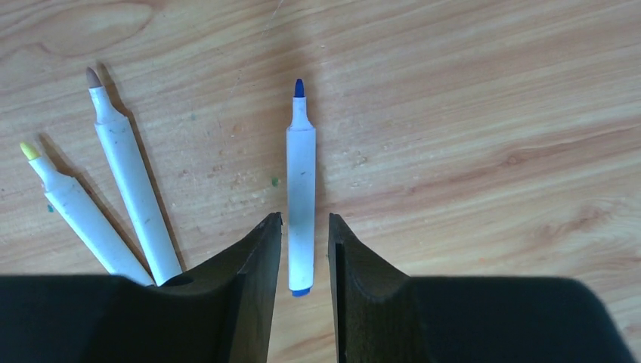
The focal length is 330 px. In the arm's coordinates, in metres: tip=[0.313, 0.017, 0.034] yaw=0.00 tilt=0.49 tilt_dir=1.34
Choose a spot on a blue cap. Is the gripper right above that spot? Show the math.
Blue cap: at (299, 293)
Going straight down, the gripper lands at: (304, 222)
Offset right in the picture ≈ -0.003 m
Offset up in the picture ≈ -0.046 m
Picture right, in the arm's axes = (cos(yaw), sin(yaw)) = (cos(0.00), sin(0.00)) = (1.000, 0.000)
Picture up, in the arm's axes = (-sin(yaw), cos(yaw)) = (0.000, 1.000)
Move = offset right · picture right + offset up · picture up = -0.003 · (1.000, 0.000) + (-0.046) · (0.000, 1.000) = (-0.003, -0.046) m
New position = tip + move = (0.313, 0.017) + (-0.003, -0.046) = (0.310, -0.029) m
Length of the move = √((-0.003)² + (-0.046)²) = 0.046 m
Lined up (within 0.02 m)? 0.046 ≥ 0.02, so no
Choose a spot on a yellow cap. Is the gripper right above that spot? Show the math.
Yellow cap: at (32, 154)
Going straight down, the gripper lands at: (304, 222)
Offset right in the picture ≈ -0.110 m
Offset up in the picture ≈ 0.034 m
Picture right, in the arm's axes = (cos(yaw), sin(yaw)) = (cos(0.00), sin(0.00)) = (1.000, 0.000)
Picture up, in the arm's axes = (-sin(yaw), cos(yaw)) = (0.000, 1.000)
Move = offset right · picture right + offset up · picture up = -0.110 · (1.000, 0.000) + 0.034 · (0.000, 1.000) = (-0.110, 0.034) m
New position = tip + move = (0.313, 0.017) + (-0.110, 0.034) = (0.203, 0.051) m
Length of the move = √((-0.110)² + 0.034²) = 0.115 m
Lined up (within 0.02 m)? 0.115 ≥ 0.02, so no
